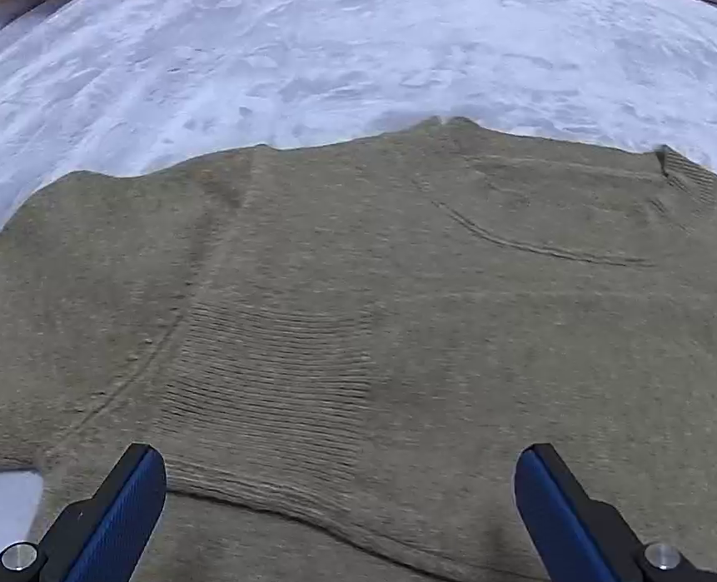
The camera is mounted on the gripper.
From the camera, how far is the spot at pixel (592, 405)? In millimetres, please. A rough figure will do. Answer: 163 mm.
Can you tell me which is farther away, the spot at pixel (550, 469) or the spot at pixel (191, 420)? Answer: The spot at pixel (191, 420).
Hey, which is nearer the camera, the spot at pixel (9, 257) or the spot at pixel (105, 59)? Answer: The spot at pixel (9, 257).
